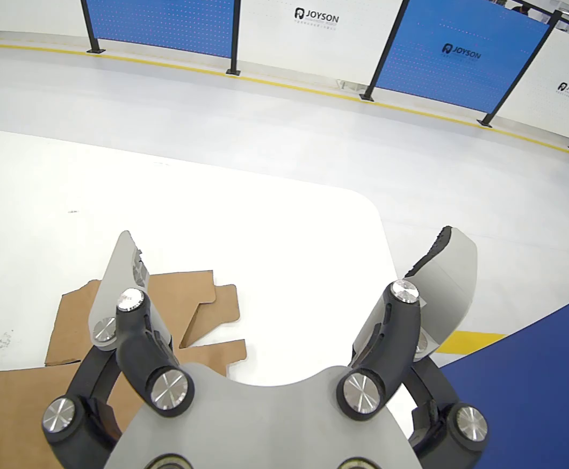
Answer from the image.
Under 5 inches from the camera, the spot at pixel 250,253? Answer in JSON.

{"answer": false}

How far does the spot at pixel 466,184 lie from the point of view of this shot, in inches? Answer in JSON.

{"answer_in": 76.1}

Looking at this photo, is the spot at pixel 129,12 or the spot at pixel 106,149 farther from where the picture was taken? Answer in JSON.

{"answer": "spot at pixel 129,12"}

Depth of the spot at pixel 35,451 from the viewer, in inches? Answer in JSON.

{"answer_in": 7.2}

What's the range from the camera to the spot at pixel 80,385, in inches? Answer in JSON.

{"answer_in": 3.1}

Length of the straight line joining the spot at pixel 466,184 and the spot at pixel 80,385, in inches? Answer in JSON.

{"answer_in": 94.8}

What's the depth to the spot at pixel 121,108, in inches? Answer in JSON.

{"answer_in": 71.4}

